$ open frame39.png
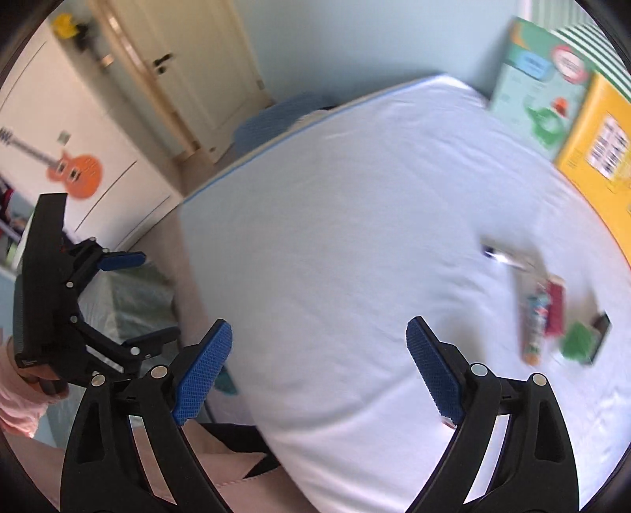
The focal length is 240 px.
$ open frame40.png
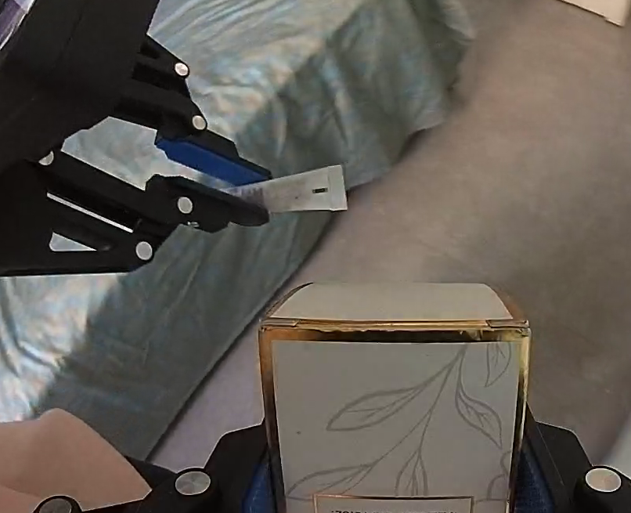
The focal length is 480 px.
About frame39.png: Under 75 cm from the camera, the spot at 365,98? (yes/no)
Yes
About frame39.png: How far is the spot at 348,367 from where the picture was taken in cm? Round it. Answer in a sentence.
The estimated depth of the spot at 348,367 from the camera is 22 cm.
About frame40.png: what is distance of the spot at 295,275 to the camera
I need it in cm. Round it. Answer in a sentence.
From where the picture was taken, the spot at 295,275 is about 101 cm away.
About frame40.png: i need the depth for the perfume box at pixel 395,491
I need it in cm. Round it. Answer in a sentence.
The perfume box at pixel 395,491 appears at a camera distance of 9 cm.
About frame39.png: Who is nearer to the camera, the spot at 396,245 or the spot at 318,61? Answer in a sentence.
Out of the spot at 396,245 and the spot at 318,61, closest to the camera is the spot at 396,245.
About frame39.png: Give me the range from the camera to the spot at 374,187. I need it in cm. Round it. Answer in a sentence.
The spot at 374,187 appears at a camera distance of 31 cm.
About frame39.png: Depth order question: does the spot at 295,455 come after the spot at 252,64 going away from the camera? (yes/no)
No
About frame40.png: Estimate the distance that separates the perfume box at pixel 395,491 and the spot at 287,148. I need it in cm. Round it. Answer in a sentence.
The straight-line distance between the perfume box at pixel 395,491 and the spot at 287,148 is 75 cm.
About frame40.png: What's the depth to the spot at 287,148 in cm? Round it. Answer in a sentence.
From the lens, the spot at 287,148 is about 80 cm away.
